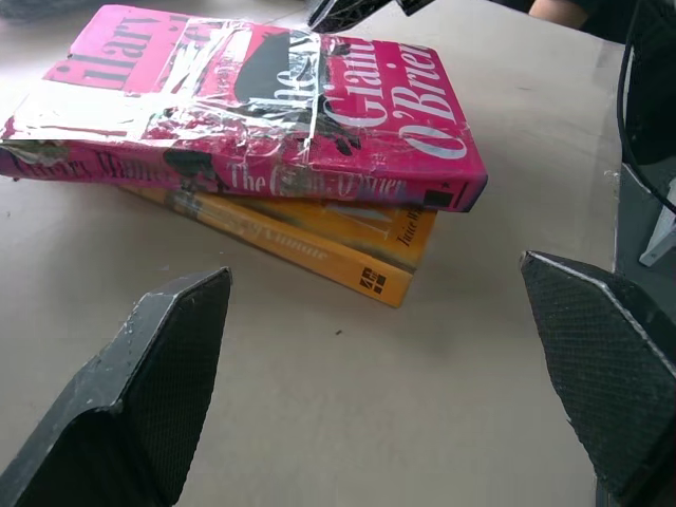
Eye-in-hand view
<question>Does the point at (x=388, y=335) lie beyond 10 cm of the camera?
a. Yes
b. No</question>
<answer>a</answer>
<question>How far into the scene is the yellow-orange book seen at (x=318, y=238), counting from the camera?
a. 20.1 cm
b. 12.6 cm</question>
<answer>a</answer>
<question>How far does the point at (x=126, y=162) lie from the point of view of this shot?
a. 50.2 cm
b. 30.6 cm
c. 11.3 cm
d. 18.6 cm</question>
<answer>d</answer>
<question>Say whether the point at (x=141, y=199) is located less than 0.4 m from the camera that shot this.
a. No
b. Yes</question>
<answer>b</answer>
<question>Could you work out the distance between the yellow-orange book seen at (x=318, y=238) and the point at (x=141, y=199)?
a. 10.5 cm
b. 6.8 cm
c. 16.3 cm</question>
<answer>a</answer>
